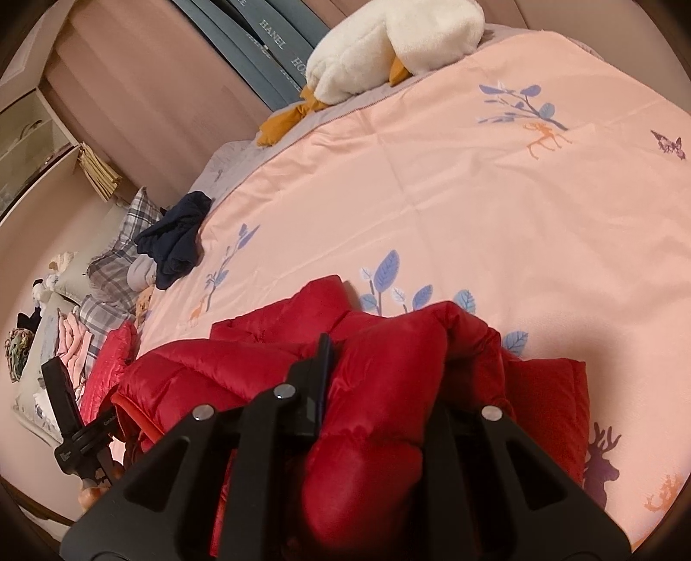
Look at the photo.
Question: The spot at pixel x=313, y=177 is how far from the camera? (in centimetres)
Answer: 49.8 centimetres.

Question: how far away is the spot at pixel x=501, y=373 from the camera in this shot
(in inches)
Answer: 3.7 inches.

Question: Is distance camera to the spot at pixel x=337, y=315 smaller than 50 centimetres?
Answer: Yep.

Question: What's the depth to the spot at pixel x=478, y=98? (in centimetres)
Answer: 33.8 centimetres.

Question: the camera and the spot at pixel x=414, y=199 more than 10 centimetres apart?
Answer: Yep.

